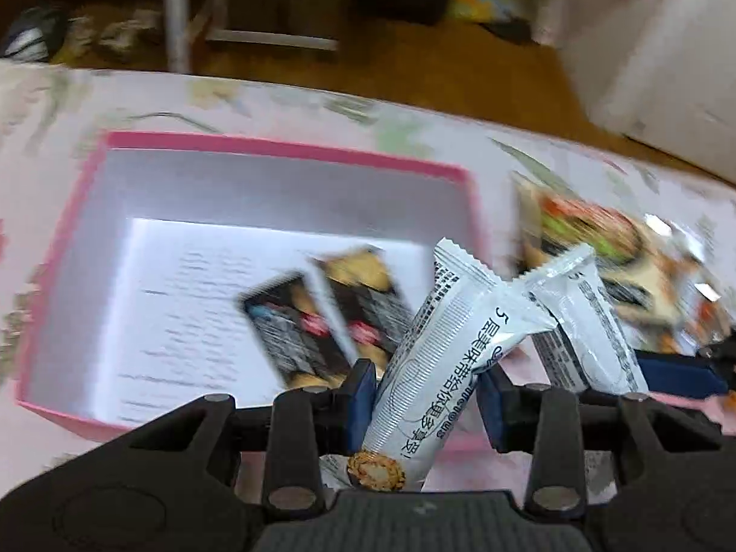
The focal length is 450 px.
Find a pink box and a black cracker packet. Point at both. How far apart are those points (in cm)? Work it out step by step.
Pink box: pixel (138, 327), depth ≈ 30.3 cm
Black cracker packet: pixel (299, 343), depth ≈ 33.2 cm
Offset across the image ≈ 13.1 cm
Depth offset = 33.2 - 30.3 = 2.9 cm
Straight-line distance = √(offset across the image² + depth offset²) = √(13.1² + 2.9²) = 13.4 cm
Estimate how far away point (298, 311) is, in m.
0.348
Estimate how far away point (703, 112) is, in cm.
128.3
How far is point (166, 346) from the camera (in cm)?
30.3
